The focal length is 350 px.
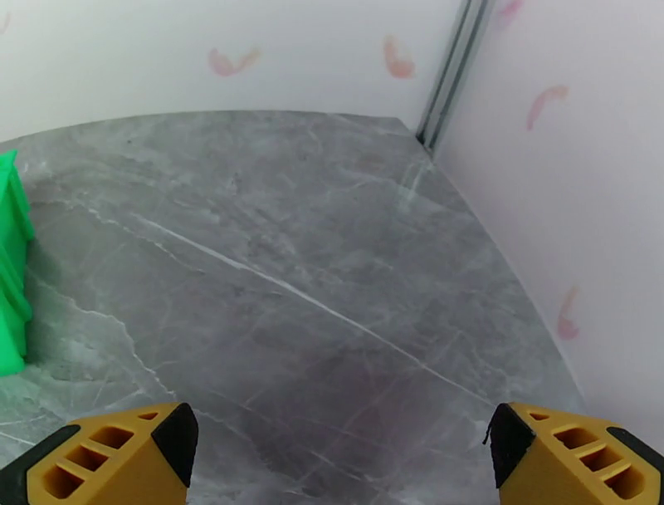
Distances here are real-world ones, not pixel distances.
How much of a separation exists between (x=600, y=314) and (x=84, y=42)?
670 mm

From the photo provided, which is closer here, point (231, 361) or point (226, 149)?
point (231, 361)

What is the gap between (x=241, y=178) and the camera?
1.072 feet

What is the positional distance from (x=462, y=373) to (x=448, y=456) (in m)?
0.07

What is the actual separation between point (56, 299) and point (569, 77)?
1.694 ft

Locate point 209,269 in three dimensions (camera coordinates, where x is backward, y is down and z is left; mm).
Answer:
(-246, 11, 96)

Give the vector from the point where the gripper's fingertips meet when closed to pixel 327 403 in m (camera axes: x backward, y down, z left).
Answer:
(-0.108, 0.040, 0.010)

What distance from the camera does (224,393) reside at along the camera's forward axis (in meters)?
0.19

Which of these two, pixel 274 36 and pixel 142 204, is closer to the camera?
pixel 142 204

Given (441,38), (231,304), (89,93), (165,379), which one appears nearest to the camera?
(165,379)

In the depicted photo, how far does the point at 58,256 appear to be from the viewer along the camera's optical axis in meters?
0.21

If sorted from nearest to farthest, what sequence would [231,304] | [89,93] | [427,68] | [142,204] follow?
[231,304], [142,204], [89,93], [427,68]

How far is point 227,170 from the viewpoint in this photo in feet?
1.09

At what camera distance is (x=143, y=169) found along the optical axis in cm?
30.7

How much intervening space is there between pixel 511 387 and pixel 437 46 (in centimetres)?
44.2

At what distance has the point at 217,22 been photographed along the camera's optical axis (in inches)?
12.83

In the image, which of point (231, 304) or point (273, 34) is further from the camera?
point (273, 34)

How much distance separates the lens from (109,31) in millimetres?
277

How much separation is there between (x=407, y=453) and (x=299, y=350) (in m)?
0.10

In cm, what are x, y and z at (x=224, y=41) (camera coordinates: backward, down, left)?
(-34.9, -25.9, 14.2)

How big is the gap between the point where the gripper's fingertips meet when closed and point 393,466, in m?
0.12

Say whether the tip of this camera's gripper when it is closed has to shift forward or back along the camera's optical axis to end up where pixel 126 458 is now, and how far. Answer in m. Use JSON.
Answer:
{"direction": "back", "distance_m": 0.035}

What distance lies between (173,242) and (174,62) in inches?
10.10

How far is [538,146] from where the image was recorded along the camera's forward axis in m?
0.34

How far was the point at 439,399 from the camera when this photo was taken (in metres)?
0.21

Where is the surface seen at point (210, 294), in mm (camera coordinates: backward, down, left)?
(-232, 27, 91)

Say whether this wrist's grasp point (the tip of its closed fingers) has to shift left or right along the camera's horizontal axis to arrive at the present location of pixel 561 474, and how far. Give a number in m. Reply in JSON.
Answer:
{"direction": "right", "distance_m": 0.047}
